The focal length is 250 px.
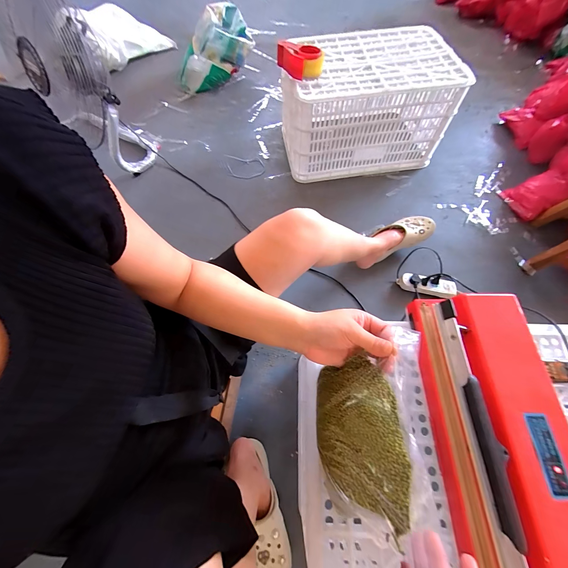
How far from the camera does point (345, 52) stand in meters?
0.940

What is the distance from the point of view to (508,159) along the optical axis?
108.6 centimetres

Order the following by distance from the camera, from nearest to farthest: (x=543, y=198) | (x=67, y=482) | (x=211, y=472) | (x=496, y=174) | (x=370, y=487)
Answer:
(x=67, y=482) → (x=370, y=487) → (x=211, y=472) → (x=543, y=198) → (x=496, y=174)

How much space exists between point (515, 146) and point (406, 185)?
54.0 cm

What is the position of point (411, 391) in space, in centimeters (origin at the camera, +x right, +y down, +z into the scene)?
(21.9, 18.4, 42.9)

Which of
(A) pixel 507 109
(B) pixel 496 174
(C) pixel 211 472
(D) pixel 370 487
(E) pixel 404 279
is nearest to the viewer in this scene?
(D) pixel 370 487

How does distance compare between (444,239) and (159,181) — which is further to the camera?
(159,181)

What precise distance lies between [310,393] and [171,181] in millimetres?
1055

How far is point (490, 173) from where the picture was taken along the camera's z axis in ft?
3.480

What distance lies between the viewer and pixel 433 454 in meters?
0.393

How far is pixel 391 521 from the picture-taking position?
272 mm

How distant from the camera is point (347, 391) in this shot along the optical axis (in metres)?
0.327

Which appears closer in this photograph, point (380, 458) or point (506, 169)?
point (380, 458)

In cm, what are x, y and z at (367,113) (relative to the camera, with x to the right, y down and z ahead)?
(28.6, -58.4, 86.0)

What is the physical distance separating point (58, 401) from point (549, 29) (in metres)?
2.431

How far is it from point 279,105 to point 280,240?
1228 mm

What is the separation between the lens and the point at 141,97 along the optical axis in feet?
4.791

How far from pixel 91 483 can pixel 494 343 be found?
1.733ft

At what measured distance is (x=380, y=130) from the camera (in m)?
0.926

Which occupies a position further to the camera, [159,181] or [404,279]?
[159,181]

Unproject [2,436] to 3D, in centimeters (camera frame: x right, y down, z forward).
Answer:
(-20.1, 10.9, 17.9)

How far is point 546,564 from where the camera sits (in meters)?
0.269

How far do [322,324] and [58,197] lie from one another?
10.78 inches
